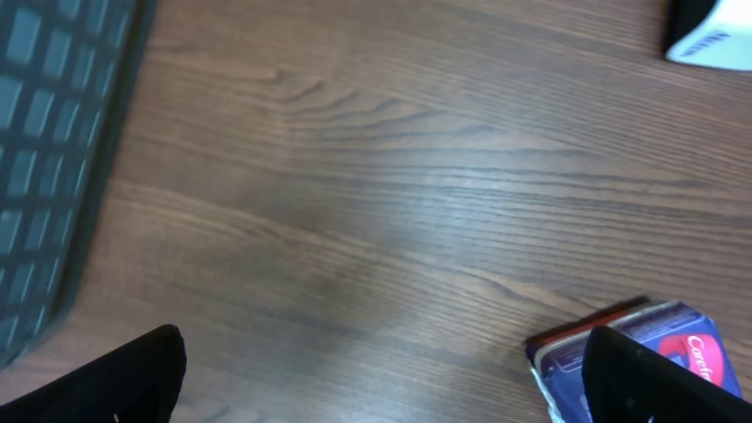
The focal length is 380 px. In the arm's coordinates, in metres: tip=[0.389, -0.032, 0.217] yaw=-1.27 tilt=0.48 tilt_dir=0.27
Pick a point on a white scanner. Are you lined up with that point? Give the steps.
White scanner: pixel (711, 24)
Spot straight below the gripper: (370, 259)
Gap right in the picture ≈ 0.239 m
Gap up in the picture ≈ 0.175 m
Picture right, in the arm's axes = (cos(yaw), sin(yaw)) = (cos(-1.27), sin(-1.27)) = (0.296, -0.955)
Picture up, in the arm's axes = (-sin(yaw), cos(yaw)) = (0.955, 0.296)
Move = gap right × picture right + gap up × picture up = 0.239 × (0.296, -0.955) + 0.175 × (0.955, 0.296) = (0.238, -0.176) m
New position = tip + move = (0.389, -0.032) + (0.238, -0.176) = (0.627, -0.208) m
Distance to move = √(0.238² + (-0.176)²) = 0.296 m
Lined up (within 0.02 m)? 0.296 ≥ 0.02, so no
